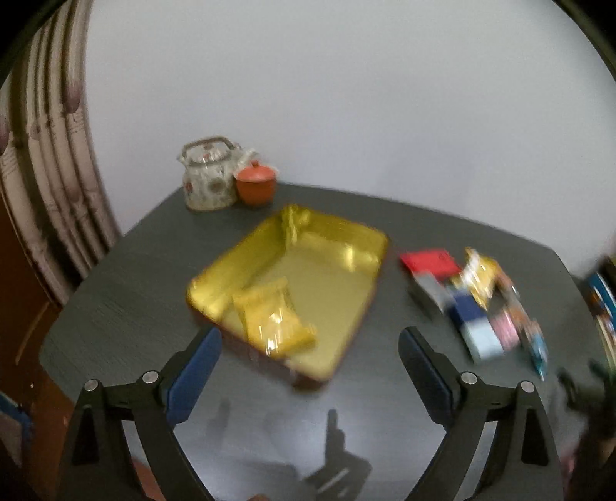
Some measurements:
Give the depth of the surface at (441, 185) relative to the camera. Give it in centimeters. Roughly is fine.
About 49cm.

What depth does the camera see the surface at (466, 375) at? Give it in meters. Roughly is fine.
About 0.07m.

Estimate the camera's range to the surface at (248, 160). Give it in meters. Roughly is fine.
About 0.48m.

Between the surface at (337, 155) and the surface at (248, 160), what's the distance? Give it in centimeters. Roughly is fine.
About 20cm.

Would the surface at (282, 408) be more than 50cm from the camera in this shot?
No.

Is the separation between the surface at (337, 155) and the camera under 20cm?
No.

